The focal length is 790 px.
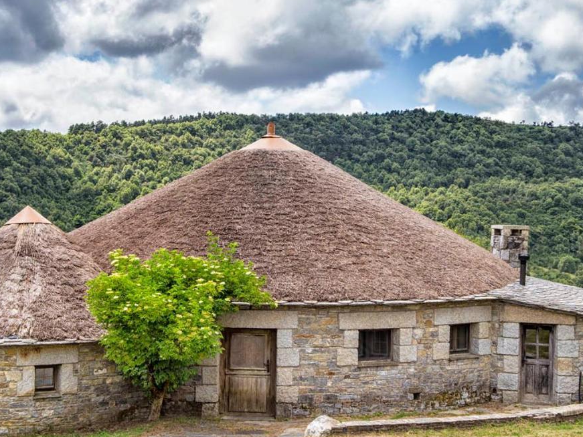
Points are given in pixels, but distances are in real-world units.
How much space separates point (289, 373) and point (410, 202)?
2597 cm

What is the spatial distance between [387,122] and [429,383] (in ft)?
115

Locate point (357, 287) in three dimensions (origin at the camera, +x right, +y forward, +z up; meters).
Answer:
(1.29, 15.49, -1.35)

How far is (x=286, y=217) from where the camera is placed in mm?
17501

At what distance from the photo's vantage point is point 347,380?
15373 millimetres

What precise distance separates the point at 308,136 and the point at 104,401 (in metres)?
35.0

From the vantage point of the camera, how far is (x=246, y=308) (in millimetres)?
15128

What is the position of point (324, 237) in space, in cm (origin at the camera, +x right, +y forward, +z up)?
(72, 1705, -41)

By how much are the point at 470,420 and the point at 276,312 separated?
4.06 meters

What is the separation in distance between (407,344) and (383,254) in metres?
2.08

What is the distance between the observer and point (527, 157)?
45008mm

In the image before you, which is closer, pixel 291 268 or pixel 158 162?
pixel 291 268

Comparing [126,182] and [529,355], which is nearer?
[529,355]

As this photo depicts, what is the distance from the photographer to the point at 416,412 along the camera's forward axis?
15688 millimetres

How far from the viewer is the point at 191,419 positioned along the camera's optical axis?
595 inches

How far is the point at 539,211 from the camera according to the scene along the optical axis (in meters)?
38.5

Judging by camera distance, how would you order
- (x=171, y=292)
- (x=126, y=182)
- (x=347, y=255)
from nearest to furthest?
(x=171, y=292) < (x=347, y=255) < (x=126, y=182)

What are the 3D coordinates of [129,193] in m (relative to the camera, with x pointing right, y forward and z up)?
(-7.84, 37.92, 1.20)

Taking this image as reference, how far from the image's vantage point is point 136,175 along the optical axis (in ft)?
136

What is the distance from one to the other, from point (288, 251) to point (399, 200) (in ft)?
80.1

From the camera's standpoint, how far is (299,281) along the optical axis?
50.6 ft

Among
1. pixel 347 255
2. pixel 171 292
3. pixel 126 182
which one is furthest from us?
pixel 126 182

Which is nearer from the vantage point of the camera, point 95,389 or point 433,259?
point 95,389
